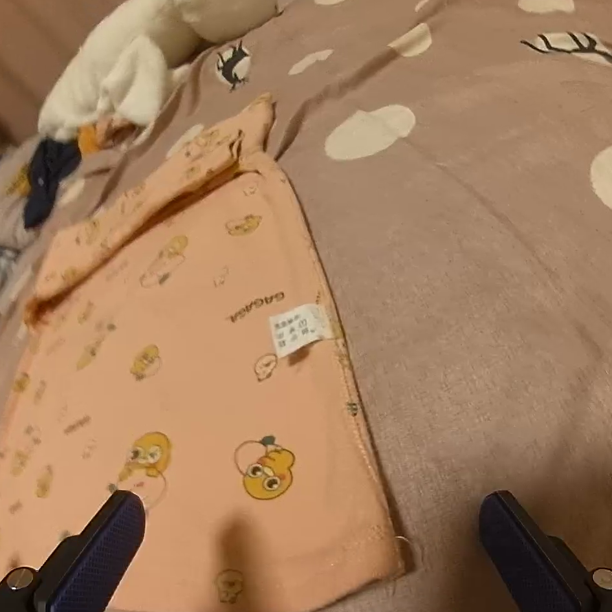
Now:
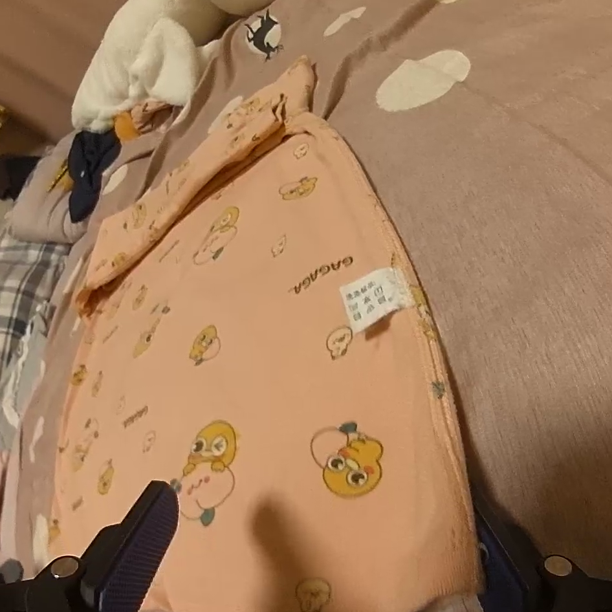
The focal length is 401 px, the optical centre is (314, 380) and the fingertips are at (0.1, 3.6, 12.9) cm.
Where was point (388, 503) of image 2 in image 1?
[298, 505]
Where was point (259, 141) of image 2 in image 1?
[213, 174]
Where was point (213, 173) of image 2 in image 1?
[167, 200]
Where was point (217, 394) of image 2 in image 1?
[155, 408]
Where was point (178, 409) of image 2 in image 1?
[118, 420]
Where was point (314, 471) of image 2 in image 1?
[236, 477]
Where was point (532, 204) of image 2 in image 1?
[446, 253]
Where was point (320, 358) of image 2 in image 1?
[248, 379]
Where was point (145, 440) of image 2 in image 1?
[85, 447]
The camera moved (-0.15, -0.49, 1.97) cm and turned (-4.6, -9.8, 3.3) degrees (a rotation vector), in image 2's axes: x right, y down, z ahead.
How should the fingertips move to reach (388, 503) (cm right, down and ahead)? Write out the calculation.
Same point in image 1: (298, 505)
Lens distortion: small
Corrected for the turn = (298, 505) rotated by (4.6, 9.8, -3.3) degrees = (373, 470)
Parallax in y = 470 − 503 = -33 px
Pixels from centre = 470 − 380 = 90 px
Depth = (focal length × move down − pixels from centre × move ahead) ÷ parallax = (401 × (-0.49) − 90 × 1.97) ÷ (-33) = (-196.49 − 177.3) ÷ (-33) = -373.79 ÷ (-33) = 11.3 cm
Right of the camera ≈ 2.2 cm
Down from the camera ≈ 3.6 cm
From the fingertips = (right, down, depth) − fingertips = (2.2, 3.6, 11.3) − (0.1, 3.6, 12.9) = (2.1, 0.0, -1.6) cm
Between the fingers? maybe
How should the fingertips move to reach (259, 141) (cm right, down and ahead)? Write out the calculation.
Same point in image 1: (213, 174)
Lens distortion: too large to triangulate
Estimated depth ≈ 24.4 cm
Right of the camera ≈ -3.9 cm
Down from the camera ≈ -16.8 cm
From the fingertips = (right, down, depth) − fingertips = (-3.9, -16.8, 24.4) − (0.1, 3.6, 12.9) = (-4.0, -20.4, 11.5) cm
Between the fingers? no
